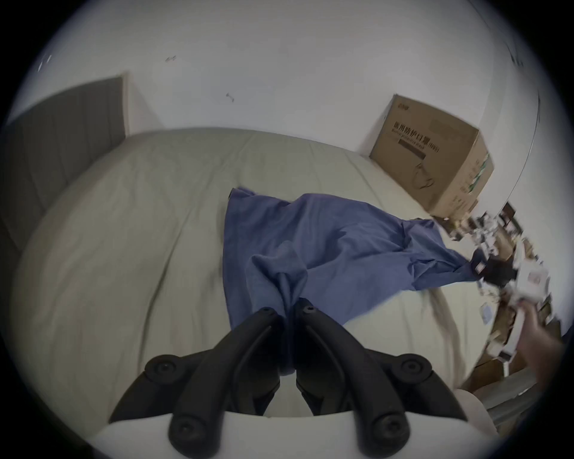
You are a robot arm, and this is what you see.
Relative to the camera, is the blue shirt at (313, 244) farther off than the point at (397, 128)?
no
